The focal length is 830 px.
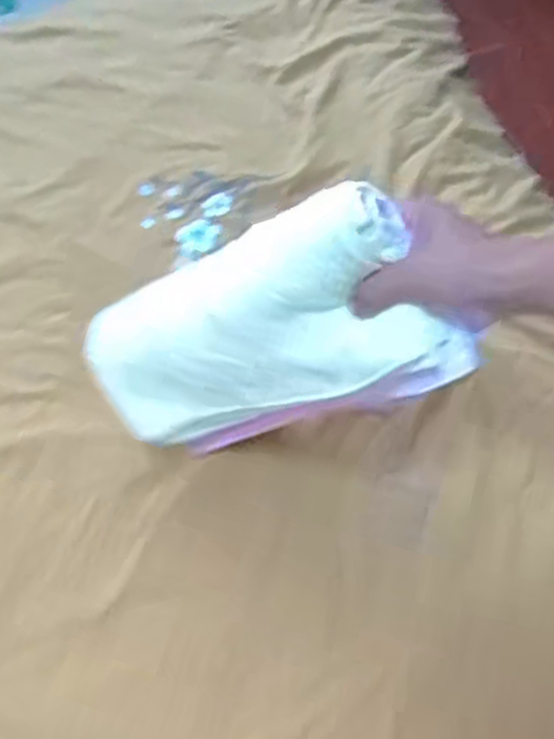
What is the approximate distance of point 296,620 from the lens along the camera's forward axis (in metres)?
0.783

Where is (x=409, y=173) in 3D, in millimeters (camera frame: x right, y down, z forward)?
(154, -229, 953)

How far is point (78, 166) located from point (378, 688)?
679mm

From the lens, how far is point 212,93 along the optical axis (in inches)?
41.04

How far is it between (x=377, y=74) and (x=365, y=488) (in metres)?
0.528

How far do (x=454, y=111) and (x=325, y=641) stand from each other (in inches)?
24.40

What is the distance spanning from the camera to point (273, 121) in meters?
1.049

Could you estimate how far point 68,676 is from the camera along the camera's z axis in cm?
77.4

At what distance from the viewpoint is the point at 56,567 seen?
806 mm

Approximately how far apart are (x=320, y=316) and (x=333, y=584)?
304mm

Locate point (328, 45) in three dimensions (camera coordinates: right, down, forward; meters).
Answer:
(0.065, -0.411, 1.031)

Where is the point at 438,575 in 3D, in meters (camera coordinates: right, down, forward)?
(0.154, 0.194, 0.794)

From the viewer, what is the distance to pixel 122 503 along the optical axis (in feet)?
2.660

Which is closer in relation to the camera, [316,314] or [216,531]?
[316,314]

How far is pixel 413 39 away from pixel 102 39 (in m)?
0.401

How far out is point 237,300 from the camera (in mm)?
627

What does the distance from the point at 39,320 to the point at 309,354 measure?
412 mm

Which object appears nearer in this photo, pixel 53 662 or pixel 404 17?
pixel 53 662

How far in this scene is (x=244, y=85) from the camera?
102.0cm

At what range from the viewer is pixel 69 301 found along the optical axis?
91.9 cm

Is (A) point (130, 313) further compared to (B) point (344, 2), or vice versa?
(B) point (344, 2)

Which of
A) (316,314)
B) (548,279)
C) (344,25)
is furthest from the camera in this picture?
(344,25)

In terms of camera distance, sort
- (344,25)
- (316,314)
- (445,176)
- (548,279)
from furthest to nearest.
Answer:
(344,25), (445,176), (316,314), (548,279)
